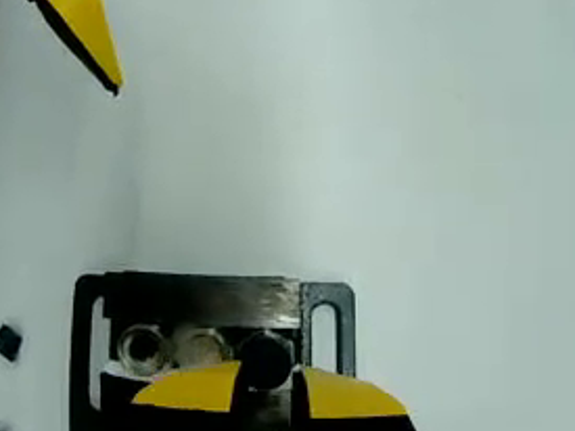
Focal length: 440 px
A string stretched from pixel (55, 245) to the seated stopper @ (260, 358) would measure 13 cm.
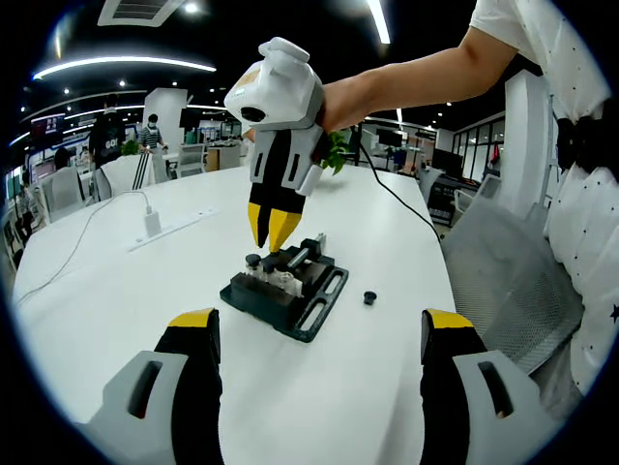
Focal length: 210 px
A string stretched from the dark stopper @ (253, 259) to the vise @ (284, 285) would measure 5 cm.
